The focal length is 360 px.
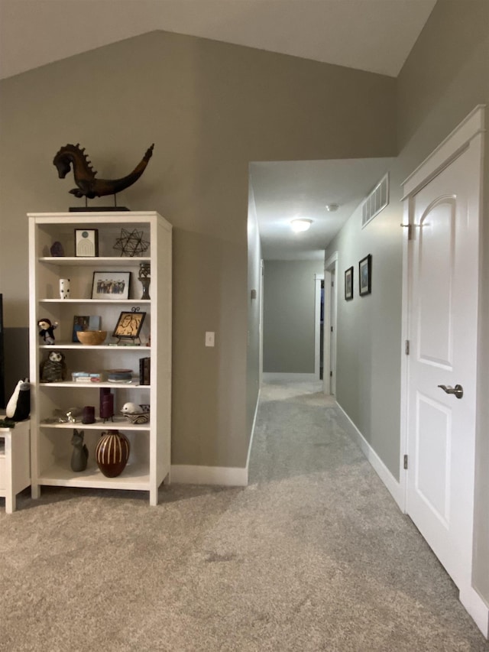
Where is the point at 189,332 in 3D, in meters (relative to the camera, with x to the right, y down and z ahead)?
(-0.41, 0.05, 2.64)

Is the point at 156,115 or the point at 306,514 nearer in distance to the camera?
the point at 306,514

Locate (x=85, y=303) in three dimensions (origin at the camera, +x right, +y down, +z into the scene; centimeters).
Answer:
(-118, -16, 267)

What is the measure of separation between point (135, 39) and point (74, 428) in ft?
9.28

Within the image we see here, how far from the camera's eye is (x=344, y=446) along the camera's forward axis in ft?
11.3

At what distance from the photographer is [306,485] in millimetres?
2619

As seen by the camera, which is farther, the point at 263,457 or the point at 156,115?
the point at 263,457

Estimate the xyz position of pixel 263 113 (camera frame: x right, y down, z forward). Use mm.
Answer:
(134, -1521, 2572)

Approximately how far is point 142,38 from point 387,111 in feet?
6.09

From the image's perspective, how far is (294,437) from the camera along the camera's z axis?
145 inches

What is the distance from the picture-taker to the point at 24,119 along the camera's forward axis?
107 inches

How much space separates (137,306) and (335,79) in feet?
7.05

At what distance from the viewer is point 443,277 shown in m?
1.79

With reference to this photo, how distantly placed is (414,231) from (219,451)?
77.4 inches

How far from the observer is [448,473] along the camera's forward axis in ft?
5.63

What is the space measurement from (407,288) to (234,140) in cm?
159

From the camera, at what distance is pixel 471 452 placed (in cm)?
150

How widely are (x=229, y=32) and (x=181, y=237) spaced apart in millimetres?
1423

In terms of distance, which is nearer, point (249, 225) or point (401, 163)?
point (401, 163)

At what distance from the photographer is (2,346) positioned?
2.42 meters

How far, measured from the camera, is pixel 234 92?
2578mm
